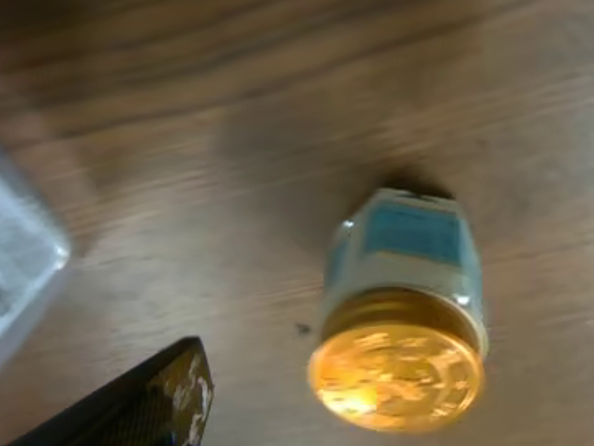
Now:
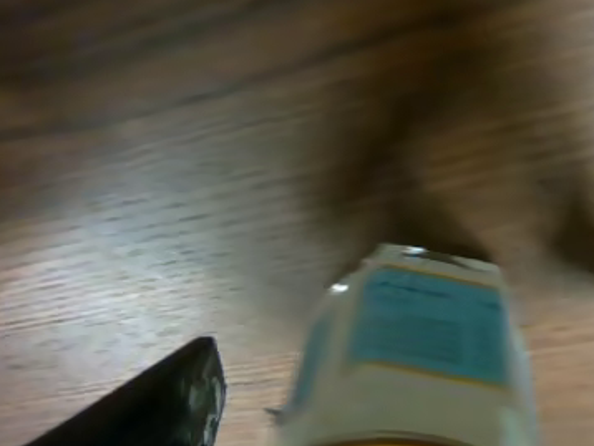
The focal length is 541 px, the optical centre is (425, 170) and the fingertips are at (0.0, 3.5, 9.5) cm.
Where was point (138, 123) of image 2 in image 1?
[215, 111]
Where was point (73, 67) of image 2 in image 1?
[176, 73]
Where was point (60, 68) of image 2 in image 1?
[167, 74]
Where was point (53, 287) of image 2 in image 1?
[147, 232]
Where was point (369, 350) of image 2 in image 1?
[377, 244]
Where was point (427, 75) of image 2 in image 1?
[408, 73]
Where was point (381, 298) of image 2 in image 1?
[382, 219]
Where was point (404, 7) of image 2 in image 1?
[394, 30]
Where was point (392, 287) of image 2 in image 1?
[388, 212]
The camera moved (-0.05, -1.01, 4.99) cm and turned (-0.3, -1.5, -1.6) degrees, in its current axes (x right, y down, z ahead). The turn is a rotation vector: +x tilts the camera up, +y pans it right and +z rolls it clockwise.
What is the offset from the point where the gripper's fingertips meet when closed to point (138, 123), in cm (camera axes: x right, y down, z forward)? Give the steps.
In image 1: (215, 111)
Lens distortion: small
With the camera's turn undone = (215, 111) rotated by (0.3, 1.5, 1.6) degrees = (233, 103)
Disparity in x = 233 − 138 = 95 px
Pixels from centre = 233 − 425 = -192 px
Depth = (focal length × move right − pixels from centre × move ahead) ÷ disparity = (541 × (-0.05) − (-192) × 4.99) ÷ 95 = (-27.05 − (-958.08)) ÷ 95 = 931.03 ÷ 95 = 9.8 cm
Right of the camera = (x − centre x) × depth ÷ focal length = (138 − 425) × 9.8 ÷ 541 = -5.2 cm
Down from the camera = (y − centre y) × depth ÷ focal length = (123 − 170) × 9.8 ÷ 541 = -0.9 cm
From the fingertips = (right, down, depth) − fingertips = (-5.2, -0.9, 9.8) − (0.0, 3.5, 9.5) = (-5.2, -4.4, 0.3) cm
Would the fingertips close on that exact spot? no
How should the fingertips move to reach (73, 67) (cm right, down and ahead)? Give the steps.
In image 1: (176, 73)
Lens distortion: small
With the camera's turn undone = (176, 73) rotated by (0.3, 1.5, 1.6) degrees = (196, 65)
Disparity in x = 196 − 73 = 123 px
Pixels from centre = 196 − 425 = -229 px
Depth = (focal length × move right − pixels from centre × move ahead) ÷ disparity = (541 × (-0.05) − (-229) × 4.99) ÷ 123 = (-27.05 − (-1142.71)) ÷ 123 = 1115.66 ÷ 123 = 9.1 cm
Right of the camera = (x − centre x) × depth ÷ focal length = (73 − 425) × 9.1 ÷ 541 = -5.9 cm
Down from the camera = (y − centre y) × depth ÷ focal length = (67 − 170) × 9.1 ÷ 541 = -1.7 cm
From the fingertips = (right, down, depth) − fingertips = (-5.9, -1.7, 9.1) − (0.0, 3.5, 9.5) = (-5.9, -5.2, -0.4) cm
Would the fingertips close on that exact spot? no
